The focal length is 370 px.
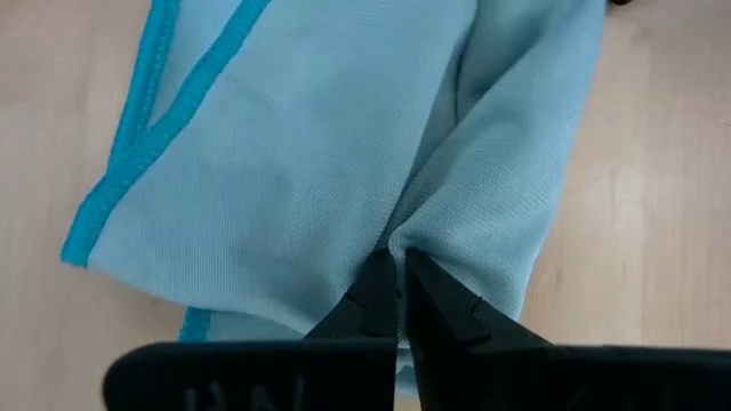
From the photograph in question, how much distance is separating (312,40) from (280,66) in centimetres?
1.2

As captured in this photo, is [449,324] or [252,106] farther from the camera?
[252,106]

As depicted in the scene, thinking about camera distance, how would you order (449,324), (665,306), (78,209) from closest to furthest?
(449,324), (78,209), (665,306)

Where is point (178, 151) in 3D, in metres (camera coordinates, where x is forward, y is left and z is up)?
(0.096, 0.049, 0.015)

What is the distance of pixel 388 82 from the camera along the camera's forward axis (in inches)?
4.07

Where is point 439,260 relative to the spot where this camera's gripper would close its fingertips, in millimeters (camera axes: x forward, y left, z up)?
(-10, -9, 5)

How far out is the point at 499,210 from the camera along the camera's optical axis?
9.6 centimetres

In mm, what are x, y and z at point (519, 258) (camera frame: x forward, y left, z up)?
(101, -41, -13)

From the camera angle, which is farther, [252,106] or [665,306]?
[665,306]

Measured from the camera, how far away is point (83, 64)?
0.290 feet

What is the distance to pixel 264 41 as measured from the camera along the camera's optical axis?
100mm

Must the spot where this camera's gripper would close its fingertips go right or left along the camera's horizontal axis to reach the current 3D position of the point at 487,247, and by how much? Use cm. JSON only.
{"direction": "right", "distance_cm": 2.1}

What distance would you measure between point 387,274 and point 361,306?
1.8cm

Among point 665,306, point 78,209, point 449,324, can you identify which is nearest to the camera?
point 449,324

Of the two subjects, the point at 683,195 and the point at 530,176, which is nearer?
the point at 530,176

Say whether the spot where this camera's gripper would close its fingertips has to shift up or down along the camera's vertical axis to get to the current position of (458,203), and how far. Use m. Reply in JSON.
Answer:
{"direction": "up", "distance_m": 0.021}

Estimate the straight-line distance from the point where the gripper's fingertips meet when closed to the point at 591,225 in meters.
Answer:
0.062

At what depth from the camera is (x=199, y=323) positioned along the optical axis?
0.099 metres

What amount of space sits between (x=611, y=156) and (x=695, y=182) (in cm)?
3.3

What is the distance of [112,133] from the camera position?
0.298ft

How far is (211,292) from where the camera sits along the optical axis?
9.5 cm

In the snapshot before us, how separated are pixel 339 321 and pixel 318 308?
0.117 ft

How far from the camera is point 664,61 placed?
0.391 feet

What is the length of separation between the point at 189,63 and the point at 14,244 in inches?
2.32

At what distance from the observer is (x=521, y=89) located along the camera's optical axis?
4.04 inches

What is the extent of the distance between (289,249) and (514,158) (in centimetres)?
6.5

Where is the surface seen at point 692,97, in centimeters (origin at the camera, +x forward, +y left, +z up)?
(12.1, -10.7, 3.7)
